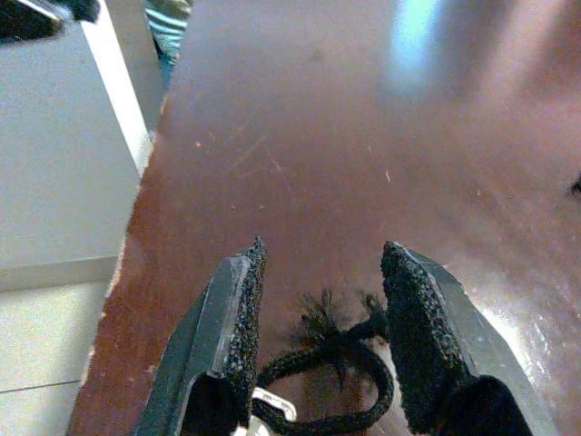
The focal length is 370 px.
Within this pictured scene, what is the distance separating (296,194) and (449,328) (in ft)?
0.409

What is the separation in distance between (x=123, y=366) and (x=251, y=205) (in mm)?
90

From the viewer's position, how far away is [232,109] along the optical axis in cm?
24.7

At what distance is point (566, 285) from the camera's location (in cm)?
15.1

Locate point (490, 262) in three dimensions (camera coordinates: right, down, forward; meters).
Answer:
(0.088, 0.022, 0.160)

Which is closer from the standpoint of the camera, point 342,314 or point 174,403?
point 174,403

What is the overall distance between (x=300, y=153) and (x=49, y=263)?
0.867m

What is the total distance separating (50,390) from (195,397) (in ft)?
3.065

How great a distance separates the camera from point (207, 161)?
0.209 m

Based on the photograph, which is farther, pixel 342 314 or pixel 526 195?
pixel 526 195

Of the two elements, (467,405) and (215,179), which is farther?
(215,179)

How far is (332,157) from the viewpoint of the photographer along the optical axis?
0.211 m

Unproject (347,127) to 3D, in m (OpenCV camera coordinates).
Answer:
(0.036, -0.054, 0.232)

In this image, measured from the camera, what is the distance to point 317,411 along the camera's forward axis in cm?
11.7

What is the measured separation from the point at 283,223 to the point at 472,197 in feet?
0.325

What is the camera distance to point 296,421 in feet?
0.374

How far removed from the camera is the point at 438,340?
7.3 centimetres

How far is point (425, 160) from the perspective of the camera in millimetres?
209

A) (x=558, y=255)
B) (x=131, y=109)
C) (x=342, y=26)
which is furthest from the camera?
(x=131, y=109)

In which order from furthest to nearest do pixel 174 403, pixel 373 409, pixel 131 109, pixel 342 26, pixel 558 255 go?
pixel 131 109
pixel 342 26
pixel 558 255
pixel 373 409
pixel 174 403

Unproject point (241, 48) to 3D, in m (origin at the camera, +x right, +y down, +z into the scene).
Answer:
(-0.044, -0.142, 0.315)

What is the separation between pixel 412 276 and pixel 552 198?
0.147 metres

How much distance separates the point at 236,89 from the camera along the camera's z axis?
26.7 centimetres
